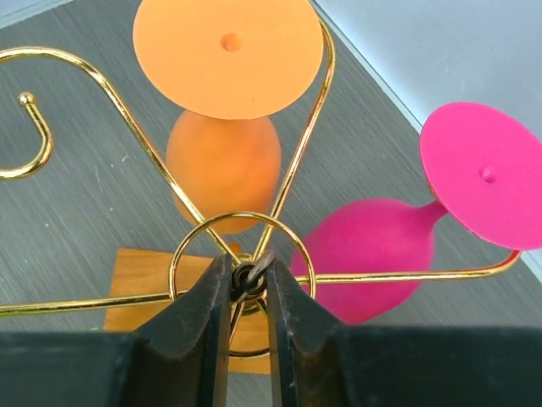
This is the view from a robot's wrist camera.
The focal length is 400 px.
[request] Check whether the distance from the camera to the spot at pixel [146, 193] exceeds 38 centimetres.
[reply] Yep
